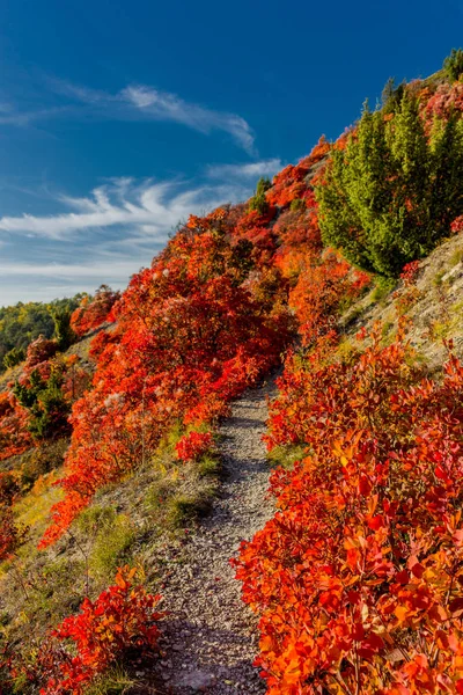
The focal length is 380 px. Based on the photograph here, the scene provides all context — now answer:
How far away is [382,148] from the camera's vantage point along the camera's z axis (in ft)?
44.5

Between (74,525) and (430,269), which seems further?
(430,269)

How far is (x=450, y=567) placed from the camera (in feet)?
7.36

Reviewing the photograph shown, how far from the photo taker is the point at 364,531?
8.25 feet

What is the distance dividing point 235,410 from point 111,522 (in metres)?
5.85

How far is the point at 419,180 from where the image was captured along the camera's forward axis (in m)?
13.3

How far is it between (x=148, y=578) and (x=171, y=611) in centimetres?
82

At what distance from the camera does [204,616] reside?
555 centimetres

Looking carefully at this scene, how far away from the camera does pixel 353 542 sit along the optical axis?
2.34 m

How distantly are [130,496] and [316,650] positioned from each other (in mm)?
7268

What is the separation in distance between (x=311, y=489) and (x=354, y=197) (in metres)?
12.8

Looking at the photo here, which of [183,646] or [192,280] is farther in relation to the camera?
[192,280]

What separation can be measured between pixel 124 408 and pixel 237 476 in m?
6.34

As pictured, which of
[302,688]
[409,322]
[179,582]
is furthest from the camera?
[409,322]

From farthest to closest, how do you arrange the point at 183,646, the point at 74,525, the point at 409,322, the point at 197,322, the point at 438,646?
the point at 197,322
the point at 409,322
the point at 74,525
the point at 183,646
the point at 438,646

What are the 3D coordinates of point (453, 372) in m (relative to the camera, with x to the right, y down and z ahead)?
(2.41, 0.27, 4.13)

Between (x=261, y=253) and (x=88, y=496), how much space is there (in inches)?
935

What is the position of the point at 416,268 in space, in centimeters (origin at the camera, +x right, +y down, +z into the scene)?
(643, -276, 1322)

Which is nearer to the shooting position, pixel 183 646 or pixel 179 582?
pixel 183 646

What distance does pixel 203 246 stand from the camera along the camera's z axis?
19766 millimetres

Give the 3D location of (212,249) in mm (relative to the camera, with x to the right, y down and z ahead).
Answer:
(-999, -5116, 19844)

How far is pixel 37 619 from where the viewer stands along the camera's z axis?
612cm

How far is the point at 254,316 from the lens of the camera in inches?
688
